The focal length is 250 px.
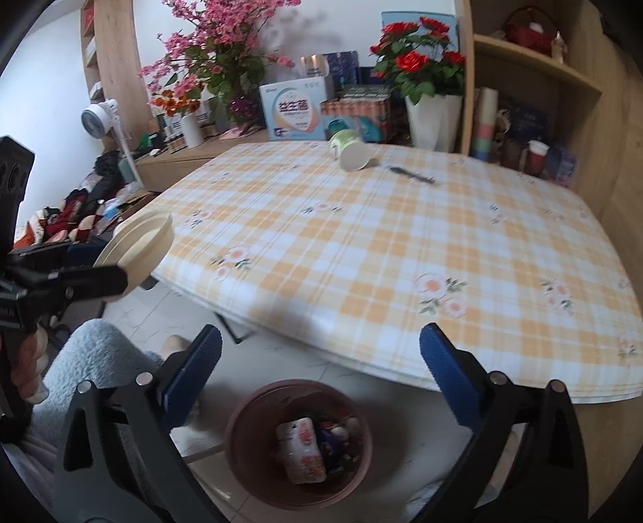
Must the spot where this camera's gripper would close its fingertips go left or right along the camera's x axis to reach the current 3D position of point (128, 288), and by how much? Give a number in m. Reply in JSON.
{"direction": "left", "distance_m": 0.117}

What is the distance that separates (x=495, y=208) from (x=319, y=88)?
64.6 cm

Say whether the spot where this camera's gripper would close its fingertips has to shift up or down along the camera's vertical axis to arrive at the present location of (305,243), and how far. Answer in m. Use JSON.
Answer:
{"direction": "up", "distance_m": 0.056}

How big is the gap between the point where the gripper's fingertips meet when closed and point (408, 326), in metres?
0.140

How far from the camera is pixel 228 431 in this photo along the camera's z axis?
34.3cm

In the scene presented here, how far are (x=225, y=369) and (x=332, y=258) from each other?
0.630 m

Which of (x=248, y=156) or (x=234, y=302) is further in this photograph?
(x=248, y=156)

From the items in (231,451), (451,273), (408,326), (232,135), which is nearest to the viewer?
(408,326)

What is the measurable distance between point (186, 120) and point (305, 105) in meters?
0.744

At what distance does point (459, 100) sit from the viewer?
49.5 centimetres

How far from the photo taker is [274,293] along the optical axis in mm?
287

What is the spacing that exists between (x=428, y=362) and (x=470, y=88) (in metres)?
0.652

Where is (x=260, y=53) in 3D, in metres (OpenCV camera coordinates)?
(-0.303, -1.010, 0.886)

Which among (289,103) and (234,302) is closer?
(234,302)

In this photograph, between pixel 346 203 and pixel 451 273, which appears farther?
pixel 346 203

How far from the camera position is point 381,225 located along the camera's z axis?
358 mm

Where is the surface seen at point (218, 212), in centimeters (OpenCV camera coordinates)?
(-20.2, -9.0, 44.9)

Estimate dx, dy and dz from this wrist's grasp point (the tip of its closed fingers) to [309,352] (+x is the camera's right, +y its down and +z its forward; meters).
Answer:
(-0.015, 0.068, 0.131)

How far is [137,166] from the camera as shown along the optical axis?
132.7 cm

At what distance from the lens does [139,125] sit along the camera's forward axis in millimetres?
1372

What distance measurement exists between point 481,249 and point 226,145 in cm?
109.5

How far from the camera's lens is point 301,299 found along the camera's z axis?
27.6cm

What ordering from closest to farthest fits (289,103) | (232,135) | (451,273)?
(451,273) → (289,103) → (232,135)

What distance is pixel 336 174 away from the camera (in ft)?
1.659

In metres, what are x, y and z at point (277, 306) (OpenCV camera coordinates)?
(-0.050, 0.055, 0.276)

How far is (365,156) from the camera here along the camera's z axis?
0.490 m

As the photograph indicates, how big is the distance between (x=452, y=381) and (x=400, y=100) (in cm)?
90.3
